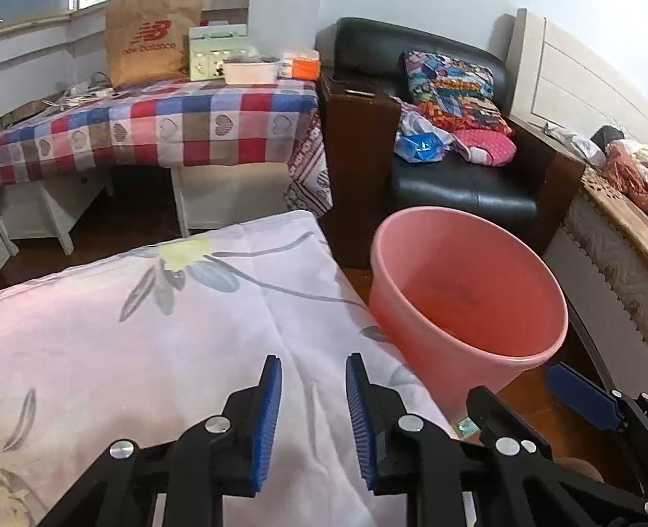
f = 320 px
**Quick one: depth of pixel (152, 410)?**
Roughly 19.0cm from the viewpoint.

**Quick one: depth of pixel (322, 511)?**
Roughly 15.4cm from the viewpoint.

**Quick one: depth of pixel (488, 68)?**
Roughly 104.5cm from the viewpoint.

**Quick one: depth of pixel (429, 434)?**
Roughly 7.2cm from the viewpoint.

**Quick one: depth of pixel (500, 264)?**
Roughly 37.3cm from the viewpoint.

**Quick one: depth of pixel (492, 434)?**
Roughly 10.8cm from the viewpoint.

